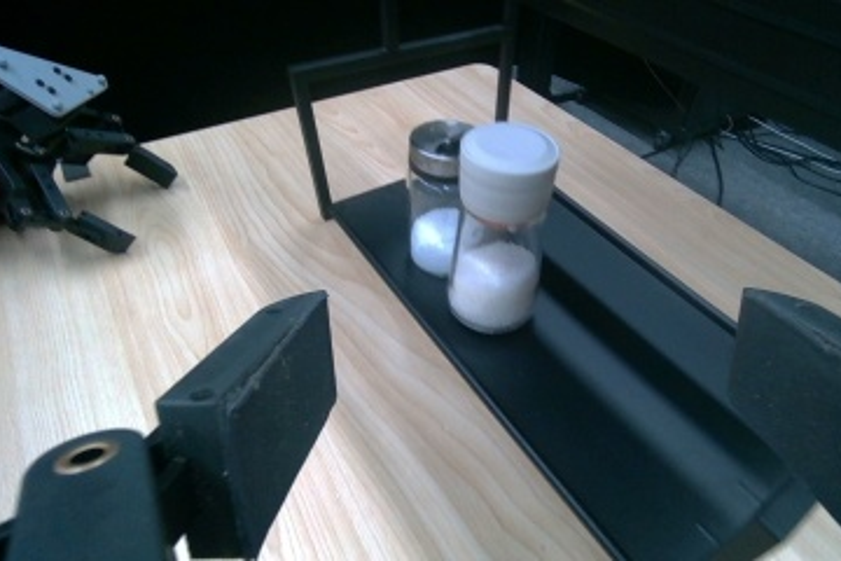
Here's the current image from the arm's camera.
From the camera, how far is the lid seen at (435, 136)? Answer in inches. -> around 13.7 in
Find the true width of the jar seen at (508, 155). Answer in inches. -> around 1.8 in
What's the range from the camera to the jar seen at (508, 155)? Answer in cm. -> around 27.8 cm
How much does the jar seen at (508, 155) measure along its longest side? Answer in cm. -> around 13.8 cm
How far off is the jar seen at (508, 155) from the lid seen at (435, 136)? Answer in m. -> around 0.089 m
